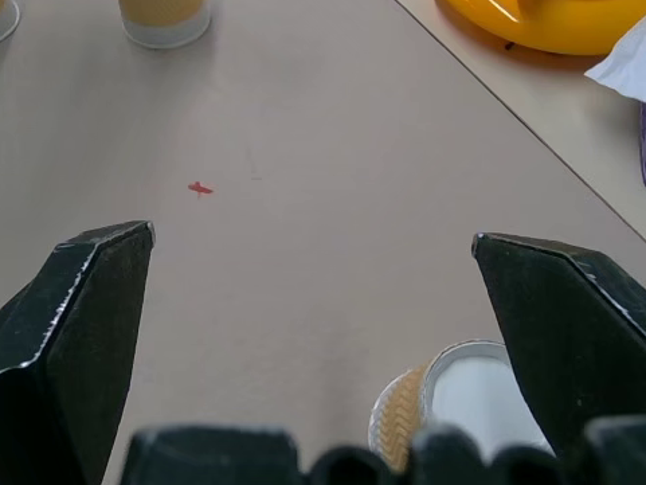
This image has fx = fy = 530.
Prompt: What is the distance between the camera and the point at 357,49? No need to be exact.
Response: 0.41 meters

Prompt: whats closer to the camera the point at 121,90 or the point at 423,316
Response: The point at 423,316

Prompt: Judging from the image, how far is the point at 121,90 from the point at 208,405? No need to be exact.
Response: 0.24 meters

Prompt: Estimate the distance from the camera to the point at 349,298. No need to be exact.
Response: 0.31 meters

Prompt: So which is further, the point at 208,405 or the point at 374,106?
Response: The point at 374,106

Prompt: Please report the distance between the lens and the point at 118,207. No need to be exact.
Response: 0.33 meters

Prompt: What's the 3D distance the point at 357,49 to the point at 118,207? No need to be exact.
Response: 0.22 meters

